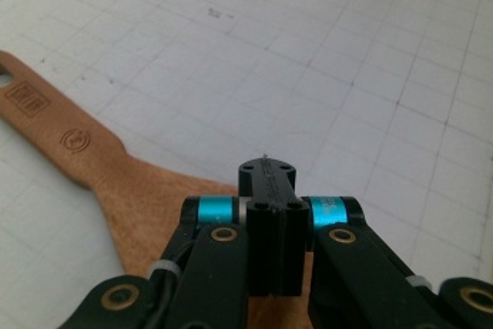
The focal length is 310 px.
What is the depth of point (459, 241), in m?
0.117
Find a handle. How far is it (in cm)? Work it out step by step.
Position in the image: (74, 141)
Endpoints: (26, 137), (63, 96)
Apparent size = √((63 - 26)² + (137 - 96)²) = 55 px
Real size ≈ 2.4 cm
Distance from the camera = focal length · real size / apparent size = 310 · 2.4 / 55 = 13.5 cm
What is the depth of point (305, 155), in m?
0.133
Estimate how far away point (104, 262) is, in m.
0.107
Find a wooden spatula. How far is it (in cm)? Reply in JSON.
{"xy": [141, 191], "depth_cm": 10.4}
